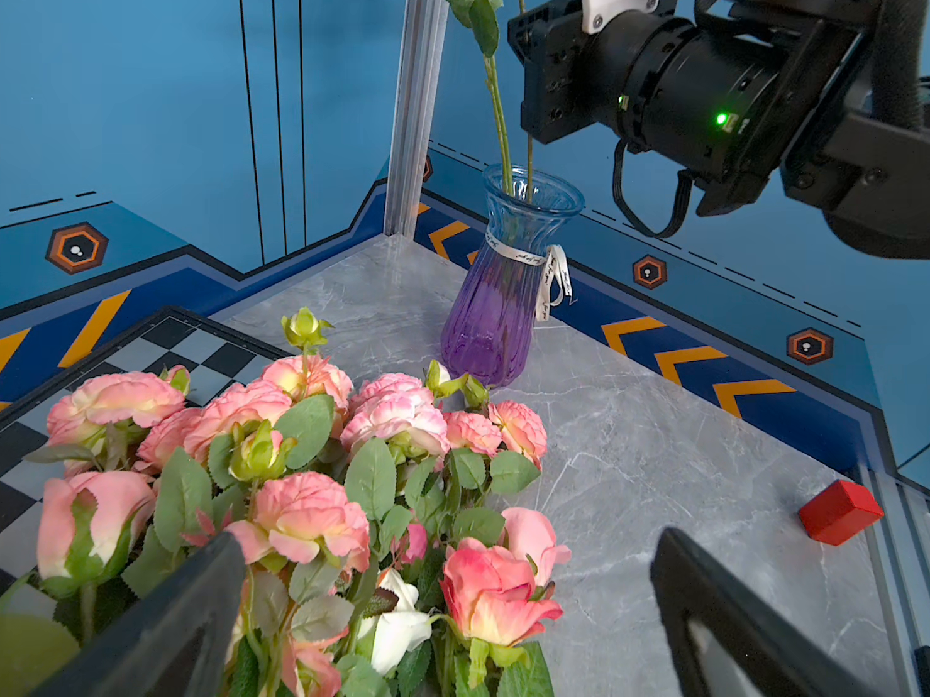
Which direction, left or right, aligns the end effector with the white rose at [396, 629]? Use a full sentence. Relative to the end effector, the white rose at [396, 629] falls on the left.
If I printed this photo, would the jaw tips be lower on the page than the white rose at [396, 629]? No.
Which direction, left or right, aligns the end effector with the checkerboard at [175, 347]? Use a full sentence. Relative to the end effector, the checkerboard at [175, 347] falls on the left.
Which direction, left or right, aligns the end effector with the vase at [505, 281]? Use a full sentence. Relative to the end effector, the vase at [505, 281] falls on the right.
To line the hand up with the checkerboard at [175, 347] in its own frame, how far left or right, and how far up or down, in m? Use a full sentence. To line the gripper up with the checkerboard at [175, 347] in its own frame, it should move 0.267 meters left and 0.126 meters down.
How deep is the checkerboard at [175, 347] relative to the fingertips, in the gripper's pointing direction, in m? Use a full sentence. The checkerboard at [175, 347] lies ahead of the gripper tips, along the gripper axis, by 0.290 meters.
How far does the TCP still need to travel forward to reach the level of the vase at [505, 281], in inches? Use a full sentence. The approach-axis offset between the TCP and the vase at [505, 281] is 13.1 inches.
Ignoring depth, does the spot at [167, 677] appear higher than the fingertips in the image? No.
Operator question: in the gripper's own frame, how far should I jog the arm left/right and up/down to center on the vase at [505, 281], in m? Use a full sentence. The sideways and vertical offset from the gripper's axis to the vase at [505, 281] is 0.054 meters right and 0.079 meters down.
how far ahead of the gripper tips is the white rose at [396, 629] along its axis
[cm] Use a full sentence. In the pointing direction, the distance still to close between the jaws and the white rose at [396, 629] is 8.3 centimeters.
